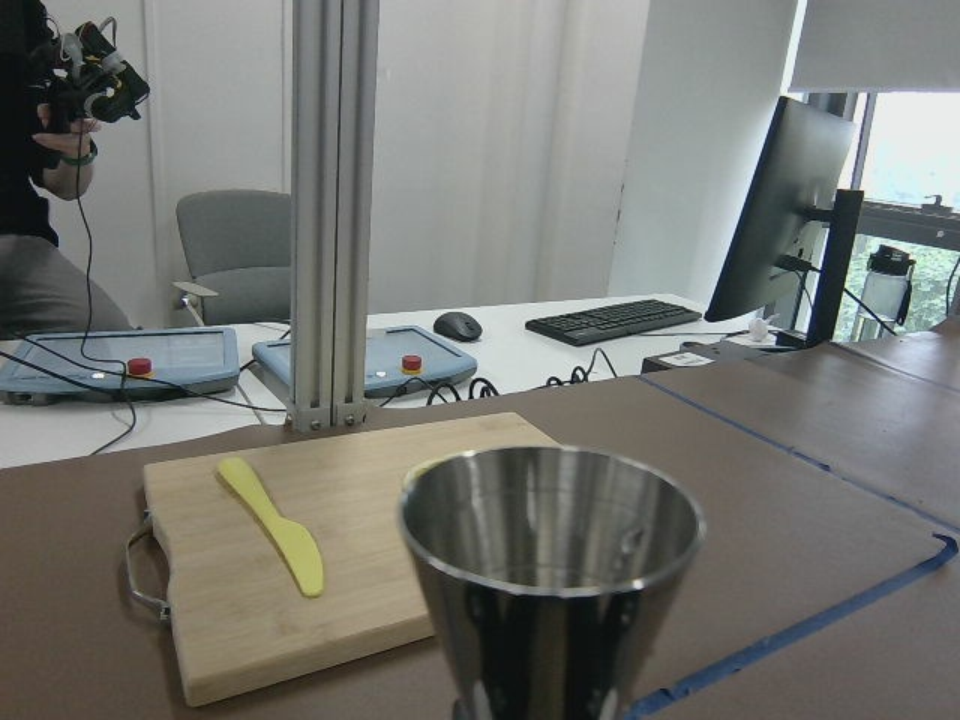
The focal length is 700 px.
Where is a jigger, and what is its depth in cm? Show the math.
Location: (572, 633)
Edges: (419, 583), (677, 583)
Size in pixels = 677 - 419 = 258 px
Physical size ≈ 7.1 cm
Distance = focal length · physical size / size in pixels = 700 · 7.1 / 258 = 19.3 cm
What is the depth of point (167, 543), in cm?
43.2
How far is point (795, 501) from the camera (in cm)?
58.7
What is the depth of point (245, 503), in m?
0.478
